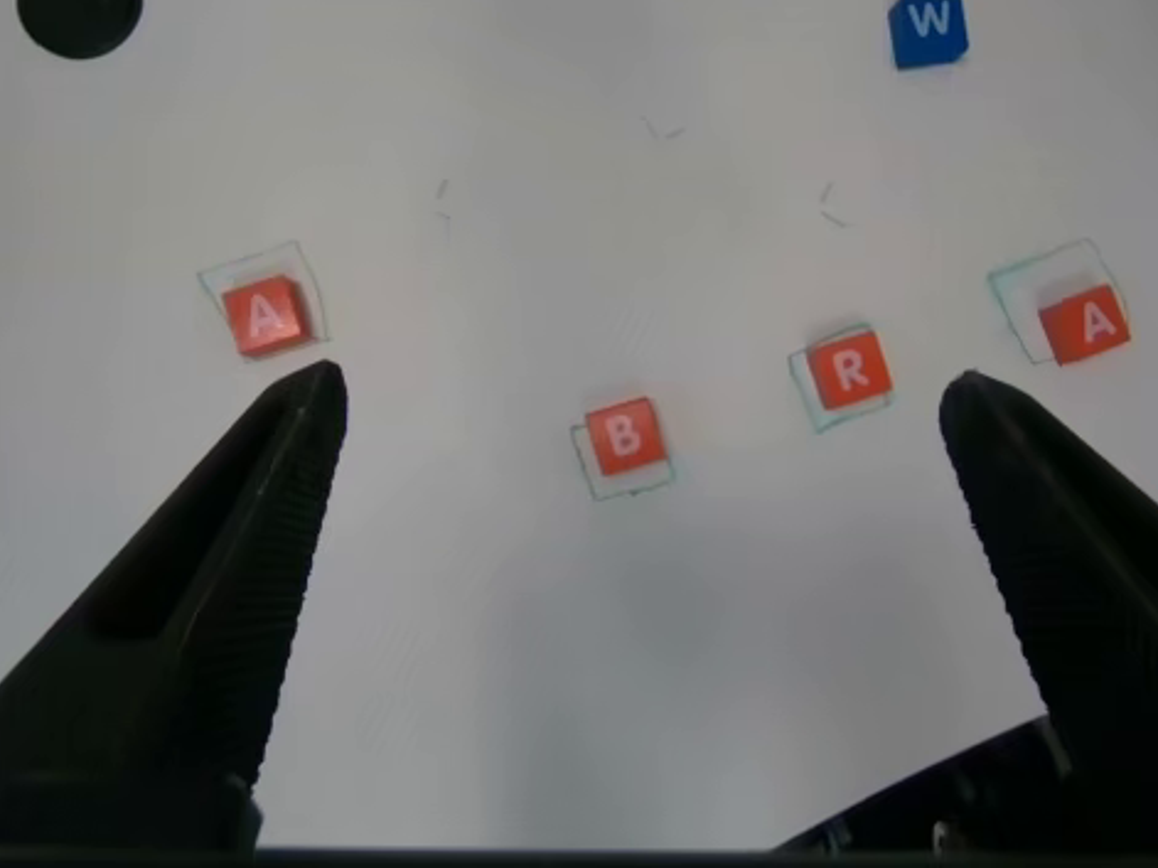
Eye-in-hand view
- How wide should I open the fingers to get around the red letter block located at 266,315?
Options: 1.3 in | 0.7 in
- 1.3 in
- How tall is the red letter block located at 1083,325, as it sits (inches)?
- 0.6 in
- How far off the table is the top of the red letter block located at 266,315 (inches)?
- 0.6 in
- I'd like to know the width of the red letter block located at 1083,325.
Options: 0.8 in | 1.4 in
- 1.4 in
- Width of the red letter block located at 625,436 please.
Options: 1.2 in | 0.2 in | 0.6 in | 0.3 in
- 1.2 in
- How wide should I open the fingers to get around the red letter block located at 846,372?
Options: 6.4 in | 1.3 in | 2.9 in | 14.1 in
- 1.3 in
